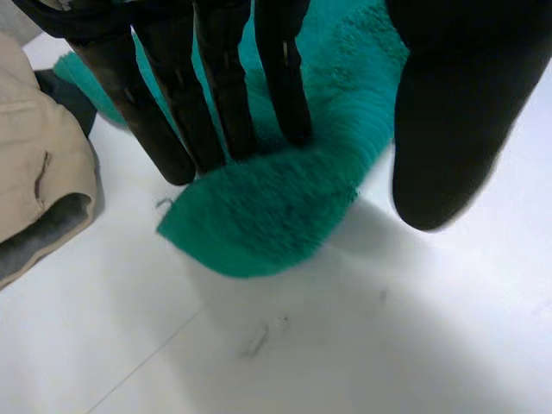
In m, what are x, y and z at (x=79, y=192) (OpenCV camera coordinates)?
(-0.126, -0.011, 0.215)

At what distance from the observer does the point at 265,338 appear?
162 millimetres

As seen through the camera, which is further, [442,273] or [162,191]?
[162,191]

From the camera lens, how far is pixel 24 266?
220mm

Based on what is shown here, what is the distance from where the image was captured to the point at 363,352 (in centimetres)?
14.9

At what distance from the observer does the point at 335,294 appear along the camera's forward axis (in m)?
0.163

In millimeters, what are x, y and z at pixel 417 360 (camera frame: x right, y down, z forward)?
(60, 64, 143)

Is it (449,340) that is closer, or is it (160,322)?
(449,340)

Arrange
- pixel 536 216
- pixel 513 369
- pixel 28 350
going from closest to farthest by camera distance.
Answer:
pixel 513 369 < pixel 536 216 < pixel 28 350

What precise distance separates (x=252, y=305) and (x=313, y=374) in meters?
0.043

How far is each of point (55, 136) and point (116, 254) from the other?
0.119m

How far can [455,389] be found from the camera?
13.6 cm

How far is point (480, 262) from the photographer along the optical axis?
0.508 feet

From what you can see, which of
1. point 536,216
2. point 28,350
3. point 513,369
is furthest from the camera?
point 28,350

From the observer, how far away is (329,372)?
14.9cm

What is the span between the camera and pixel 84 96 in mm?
298

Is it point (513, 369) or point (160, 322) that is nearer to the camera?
point (513, 369)

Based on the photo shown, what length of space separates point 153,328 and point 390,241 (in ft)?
0.426

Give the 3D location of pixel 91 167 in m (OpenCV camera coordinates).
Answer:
(-0.130, -0.030, 0.236)

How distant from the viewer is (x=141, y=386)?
0.539ft

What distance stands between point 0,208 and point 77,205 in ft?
0.140

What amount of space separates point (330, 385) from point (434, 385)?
0.139 ft

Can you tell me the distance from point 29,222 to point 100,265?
5.2 centimetres
